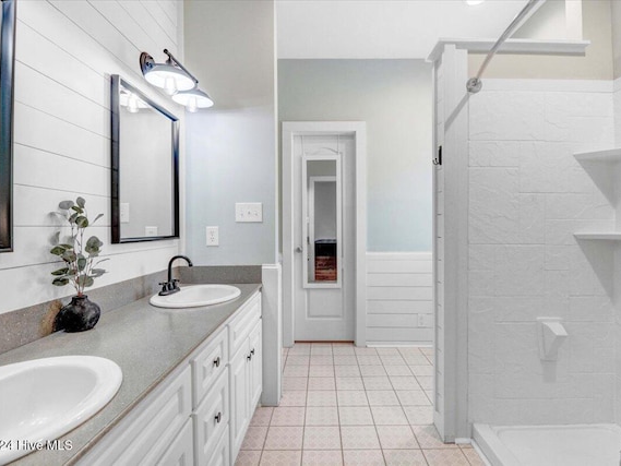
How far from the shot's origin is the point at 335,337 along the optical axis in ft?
10.9

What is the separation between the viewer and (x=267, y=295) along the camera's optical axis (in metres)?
2.11

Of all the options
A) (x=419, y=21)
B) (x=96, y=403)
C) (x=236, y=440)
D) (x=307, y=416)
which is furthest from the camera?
(x=419, y=21)

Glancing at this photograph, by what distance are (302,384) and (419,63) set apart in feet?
9.83

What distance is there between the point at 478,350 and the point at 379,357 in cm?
133

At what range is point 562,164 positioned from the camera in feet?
5.56

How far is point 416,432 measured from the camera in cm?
186

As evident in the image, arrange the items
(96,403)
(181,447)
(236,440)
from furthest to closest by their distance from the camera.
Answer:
(236,440)
(181,447)
(96,403)

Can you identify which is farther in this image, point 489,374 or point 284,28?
point 284,28

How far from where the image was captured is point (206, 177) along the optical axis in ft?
7.06

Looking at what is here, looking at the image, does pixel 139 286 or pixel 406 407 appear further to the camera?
pixel 406 407

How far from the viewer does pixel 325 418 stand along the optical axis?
2020 mm

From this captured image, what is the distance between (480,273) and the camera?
1.73 metres

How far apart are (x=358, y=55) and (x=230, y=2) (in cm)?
136

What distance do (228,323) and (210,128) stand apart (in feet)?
4.25

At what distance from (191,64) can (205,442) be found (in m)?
2.10

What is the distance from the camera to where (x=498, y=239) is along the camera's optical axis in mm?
1716

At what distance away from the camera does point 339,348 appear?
3.16 metres

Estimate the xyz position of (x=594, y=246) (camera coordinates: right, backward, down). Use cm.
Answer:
(147, -168, 7)

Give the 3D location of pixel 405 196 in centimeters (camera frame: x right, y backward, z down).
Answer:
(91, -315, -34)

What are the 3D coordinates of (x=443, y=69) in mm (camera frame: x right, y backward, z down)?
(700, -1729, -859)

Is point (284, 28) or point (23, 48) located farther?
point (284, 28)

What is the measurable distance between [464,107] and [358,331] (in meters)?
2.18
